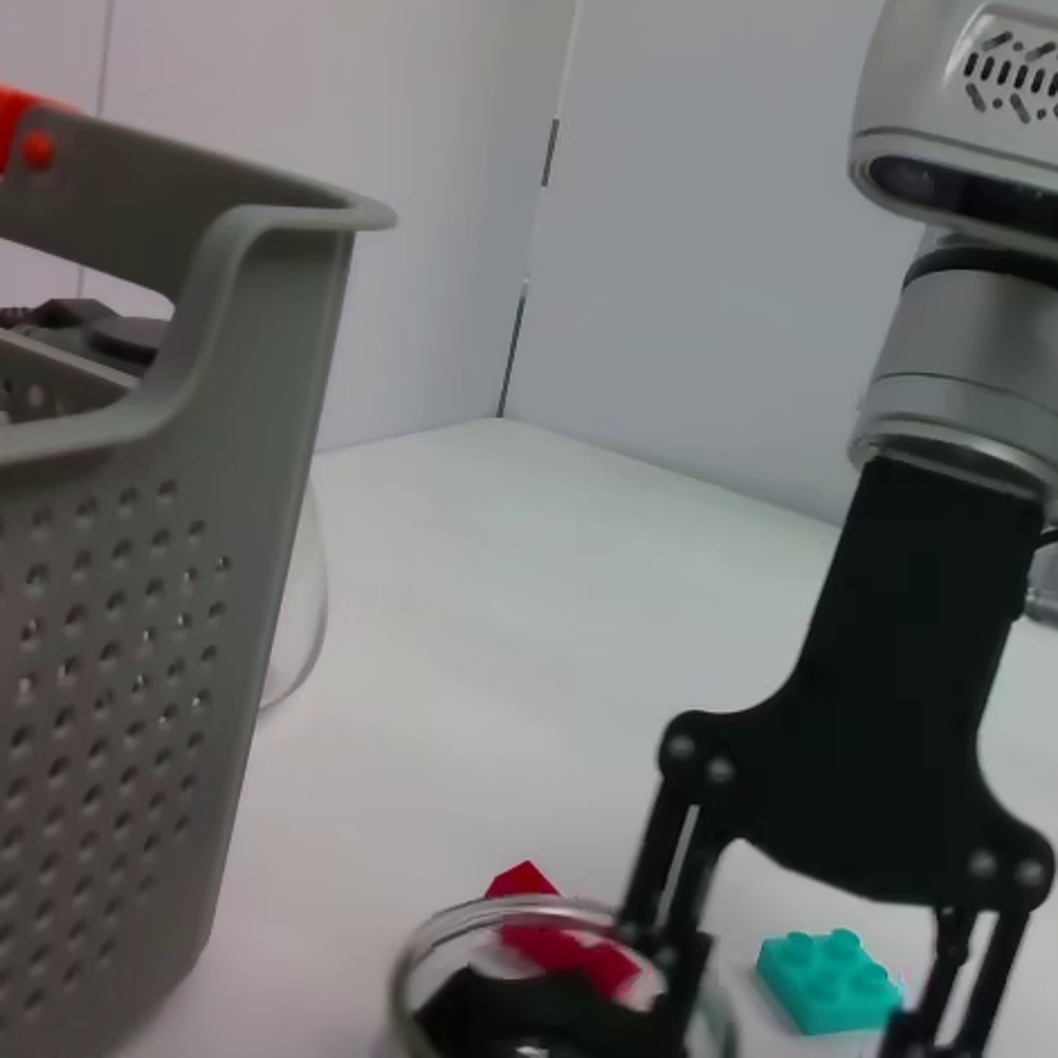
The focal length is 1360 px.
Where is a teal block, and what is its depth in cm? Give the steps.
Pixel: (832, 989)
Opposite edges: (770, 986), (889, 977)
Apparent size = √((889 - 770)² + (986 - 977)²) = 119 px
True size ≈ 3.5 cm
Depth = focal length × true size / apparent size = 1360 × 3.5 / 119 = 40.0 cm
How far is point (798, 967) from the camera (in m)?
0.397
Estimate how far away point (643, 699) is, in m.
0.576
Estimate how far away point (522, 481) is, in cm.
83.9
